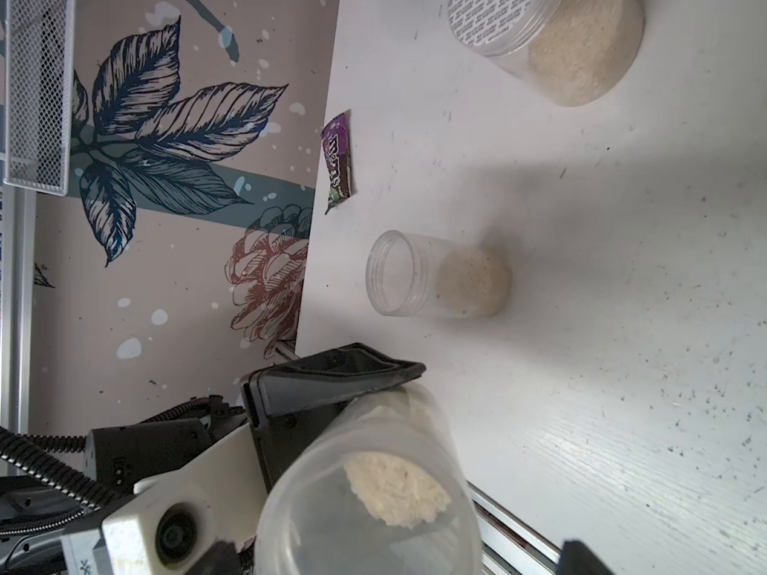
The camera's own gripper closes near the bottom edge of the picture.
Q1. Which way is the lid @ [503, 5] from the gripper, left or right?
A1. right

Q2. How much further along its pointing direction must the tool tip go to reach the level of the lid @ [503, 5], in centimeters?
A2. 24.2 centimetres

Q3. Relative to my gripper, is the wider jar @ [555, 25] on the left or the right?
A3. right

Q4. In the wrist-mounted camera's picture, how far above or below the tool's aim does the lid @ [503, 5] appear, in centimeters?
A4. up by 14.2 centimetres

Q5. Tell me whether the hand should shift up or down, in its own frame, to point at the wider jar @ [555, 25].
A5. up

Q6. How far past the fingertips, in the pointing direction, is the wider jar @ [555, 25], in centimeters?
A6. 24.4 centimetres

